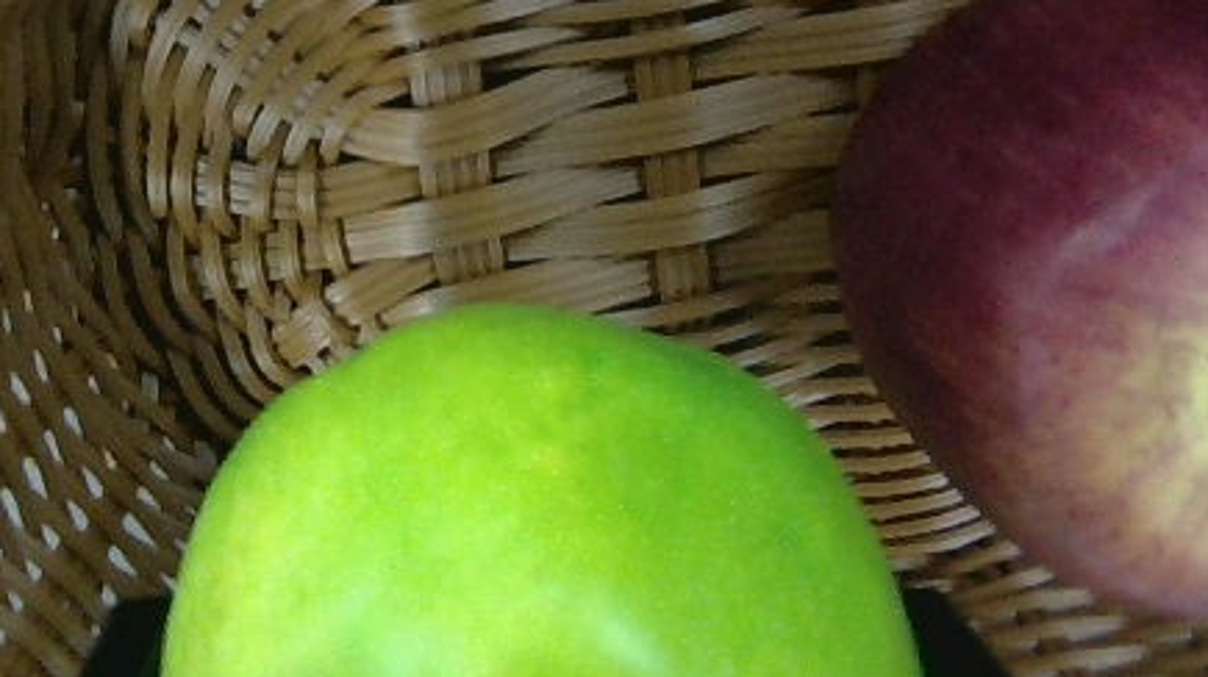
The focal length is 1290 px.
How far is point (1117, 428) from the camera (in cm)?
14.7
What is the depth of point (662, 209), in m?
0.20
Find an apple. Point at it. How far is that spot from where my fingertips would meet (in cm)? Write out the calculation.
Where the fingertips would meet: pixel (519, 636), depth ≈ 16.0 cm
Apple: pixel (526, 575), depth ≈ 10.3 cm
Forward = object depth - fingertip depth = 10.3 - 16.0 = -5.7 cm
Right of the fingertips ≈ -0.4 cm
Down from the fingertips ≈ -2.5 cm
Total distance = sqrt(forward^2 + right^2 + down^2) = sqrt((-5.7)^2 + (-0.4)^2 + (-2.5)^2) = 6.2 cm
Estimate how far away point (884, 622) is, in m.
0.11
